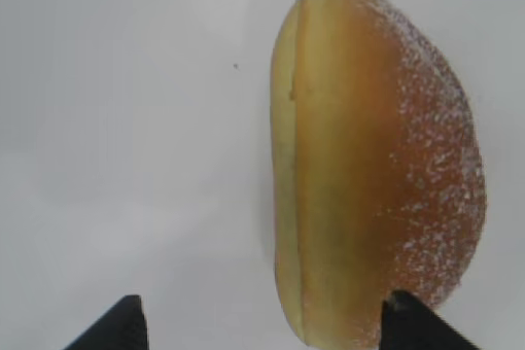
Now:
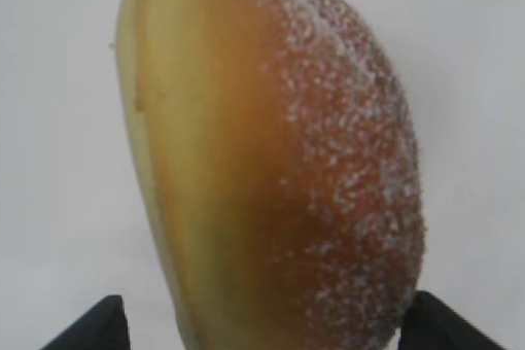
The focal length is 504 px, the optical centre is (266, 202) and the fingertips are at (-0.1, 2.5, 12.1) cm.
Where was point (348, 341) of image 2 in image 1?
[422, 286]
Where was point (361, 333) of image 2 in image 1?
[433, 280]
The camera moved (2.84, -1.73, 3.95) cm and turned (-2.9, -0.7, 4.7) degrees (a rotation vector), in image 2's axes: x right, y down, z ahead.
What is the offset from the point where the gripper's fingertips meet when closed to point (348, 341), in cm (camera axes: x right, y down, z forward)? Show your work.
Same point in image 1: (422, 286)
Lens distortion: small
With the camera's turn undone = (422, 286) rotated by (2.9, 0.7, -4.7) degrees = (433, 247)
Shift in y = 247 - 341 = -94 px
Pixels from centre = 247 - 202 = 45 px
Depth = (focal length * move down - pixels from centre * move ahead) / shift = (504 * (-1.73) - 45 * 3.95) / (-94) = (-871.92 - 177.75) / (-94) = -1049.67 / (-94) = 11.2 cm
Right of the camera = (x - centre x) * depth / focal length = (348 - 266) * 11.2 / 504 = 1.8 cm
Down from the camera = (y - centre y) * depth / focal length = (341 - 202) * 11.2 / 504 = 3.1 cm
Offset = (right, down, depth) - fingertips = (1.8, 3.1, 11.2) - (-0.1, 2.5, 12.1) = (1.9, 0.6, -0.9) cm
Would closing now pinch that exact spot? yes
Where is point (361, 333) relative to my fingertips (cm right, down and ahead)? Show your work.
Same point in image 1: (433, 280)
Lens distortion: small
With the camera's turn undone = (433, 280) rotated by (2.9, 0.7, -4.7) degrees = (444, 240)
Shift in y = 240 - 333 = -93 px
Pixels from centre = 240 - 202 = 38 px
Depth = (focal length * move down - pixels from centre * move ahead) / shift = (504 * (-1.73) - 38 * 3.95) / (-93) = (-871.92 - 150.1) / (-93) = -1022.02 / (-93) = 11.0 cm
Right of the camera = (x - centre x) * depth / focal length = (361 - 266) * 11.0 / 504 = 2.1 cm
Down from the camera = (y - centre y) * depth / focal length = (333 - 202) * 11.0 / 504 = 2.9 cm
Offset = (right, down, depth) - fingertips = (2.1, 2.9, 11.0) - (-0.1, 2.5, 12.1) = (2.2, 0.4, -1.1) cm
Would closing now pinch that exact spot? maybe
